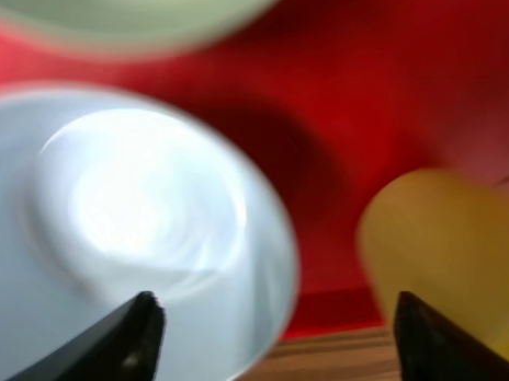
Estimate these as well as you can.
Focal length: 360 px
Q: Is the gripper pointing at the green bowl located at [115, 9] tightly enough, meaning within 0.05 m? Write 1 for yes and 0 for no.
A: 0
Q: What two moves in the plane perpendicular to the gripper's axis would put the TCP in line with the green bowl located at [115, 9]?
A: 0.055 m left / 0.073 m up.
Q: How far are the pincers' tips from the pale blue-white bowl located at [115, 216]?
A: 0.089 m.
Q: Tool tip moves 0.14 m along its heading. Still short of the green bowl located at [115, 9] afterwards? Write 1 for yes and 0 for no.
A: 0
